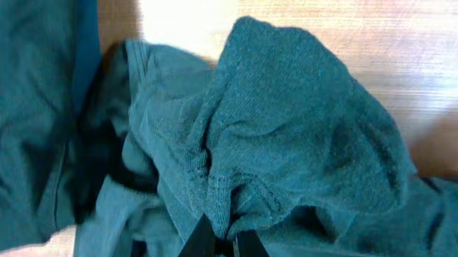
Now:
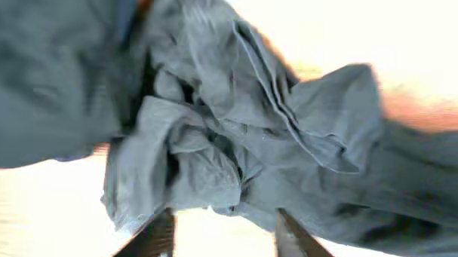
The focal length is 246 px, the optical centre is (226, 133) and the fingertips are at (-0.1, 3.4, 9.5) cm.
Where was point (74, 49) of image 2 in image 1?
[21, 138]
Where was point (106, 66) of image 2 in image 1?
[58, 150]
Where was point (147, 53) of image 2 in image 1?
[108, 119]
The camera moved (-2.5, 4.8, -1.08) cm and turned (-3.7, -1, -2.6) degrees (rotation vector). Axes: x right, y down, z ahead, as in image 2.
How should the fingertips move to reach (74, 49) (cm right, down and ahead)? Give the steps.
In image 1: (21, 138)
Lens distortion: small
Without the rotation = (21, 138) rotated by (3.7, 1, 2.6) degrees = (28, 113)
Parallax in y = 113 - 49 = 64 px
Pixels from centre = 113 - 133 = -20 px
Depth = (focal length × move down - pixels from centre × move ahead) / parallax = (246 × 4.8 - (-20) × (-1.08)) / 64 = (1180.8 - 21.6) / 64 = 1159.2 / 64 = 18.1 cm
Right of the camera ≈ -11.4 cm
Down from the camera ≈ -6.3 cm
From the fingertips = (right, down, depth) - fingertips = (-11.4, -6.3, 18.1) - (-0.1, 3.4, 9.5) = (-11.3, -9.7, 8.6) cm
If I closed now, would that point be between the fingertips? no
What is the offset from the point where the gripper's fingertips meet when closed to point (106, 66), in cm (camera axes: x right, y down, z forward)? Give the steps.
In image 1: (58, 150)
Lens distortion: small
Without the rotation = (58, 150) rotated by (3.7, 1, 2.6) degrees = (64, 127)
Parallax in y = 127 - 66 = 61 px
Pixels from centre = 127 - 133 = -6 px
Depth = (focal length × move down - pixels from centre × move ahead) / parallax = (246 × 4.8 - (-6) × (-1.08)) / 61 = (1180.8 - 6.48) / 61 = 1174.32 / 61 = 19.3 cm
Right of the camera ≈ -9.5 cm
Down from the camera ≈ -5.3 cm
From the fingertips = (right, down, depth) - fingertips = (-9.5, -5.3, 19.3) - (-0.1, 3.4, 9.5) = (-9.4, -8.7, 9.8) cm
If I closed now, would that point be between the fingertips? no
